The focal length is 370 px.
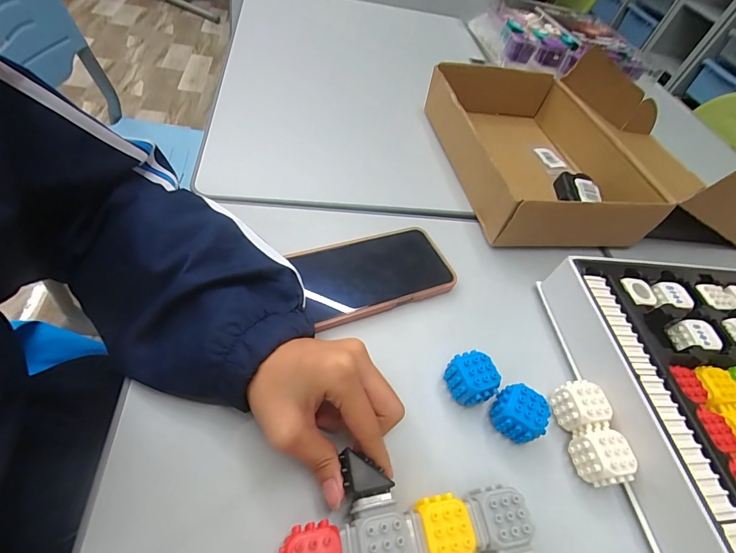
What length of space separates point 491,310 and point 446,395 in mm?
120

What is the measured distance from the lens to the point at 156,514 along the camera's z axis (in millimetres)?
232

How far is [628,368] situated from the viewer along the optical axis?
0.302 metres

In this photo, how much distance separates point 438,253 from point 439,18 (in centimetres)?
74.0

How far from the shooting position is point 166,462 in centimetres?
24.8

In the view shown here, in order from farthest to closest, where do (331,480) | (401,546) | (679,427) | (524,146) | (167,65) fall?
(167,65) → (524,146) → (679,427) → (331,480) → (401,546)

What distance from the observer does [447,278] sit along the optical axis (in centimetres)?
37.4

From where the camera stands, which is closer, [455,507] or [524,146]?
[455,507]

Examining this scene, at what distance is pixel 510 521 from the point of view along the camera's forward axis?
0.757 ft

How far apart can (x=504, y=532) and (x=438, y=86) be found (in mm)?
527

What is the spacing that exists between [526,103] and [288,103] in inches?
28.28

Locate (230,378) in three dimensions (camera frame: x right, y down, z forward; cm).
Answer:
(-9.0, 6.7, 24.6)

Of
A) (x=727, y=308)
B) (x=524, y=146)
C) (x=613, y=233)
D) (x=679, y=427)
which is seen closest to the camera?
(x=679, y=427)

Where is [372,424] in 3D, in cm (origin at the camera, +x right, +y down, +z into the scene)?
(0.3, 9.1, 23.1)

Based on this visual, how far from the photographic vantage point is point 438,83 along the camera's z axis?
0.533m

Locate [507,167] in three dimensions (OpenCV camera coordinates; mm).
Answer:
(217, -170, 582)

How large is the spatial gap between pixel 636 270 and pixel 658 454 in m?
0.178

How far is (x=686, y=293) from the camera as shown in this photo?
0.372 m

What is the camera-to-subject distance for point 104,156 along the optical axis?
28.2 centimetres

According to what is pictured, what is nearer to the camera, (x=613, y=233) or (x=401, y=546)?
(x=401, y=546)

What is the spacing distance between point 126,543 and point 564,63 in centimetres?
92.4

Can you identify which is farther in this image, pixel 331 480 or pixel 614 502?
pixel 614 502

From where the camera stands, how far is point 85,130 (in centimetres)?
26.6
